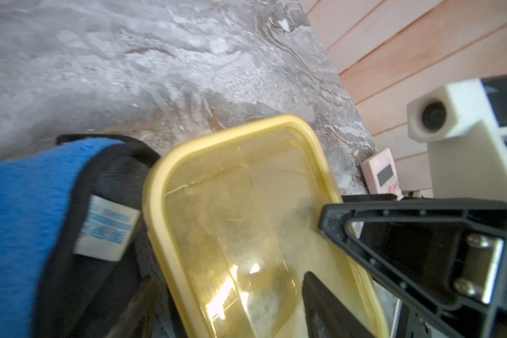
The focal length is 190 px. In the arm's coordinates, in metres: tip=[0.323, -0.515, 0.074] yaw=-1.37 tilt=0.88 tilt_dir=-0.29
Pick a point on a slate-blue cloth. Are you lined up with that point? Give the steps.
Slate-blue cloth: at (16, 195)
Going straight down, the gripper lands at: (192, 265)
Gap right in the picture ≈ -0.090 m
Gap up in the picture ≈ 0.036 m
Picture right, in the arm's axes = (cos(yaw), sin(yaw)) = (cos(-1.37), sin(-1.37)) = (0.199, -0.980)
Picture up, in the arm's axes = (-sin(yaw), cos(yaw)) = (0.980, 0.199)
Move = gap right * picture right + gap up * picture up = -0.090 * (0.199, -0.980) + 0.036 * (0.980, 0.199) = (0.017, 0.095) m
Goal = tip + move = (0.323, -0.515) + (0.017, 0.095) = (0.340, -0.420) m
Length of the move = sqrt(0.017^2 + 0.095^2) = 0.097 m
Lined up (within 0.02 m)? 0.097 >= 0.02, so no
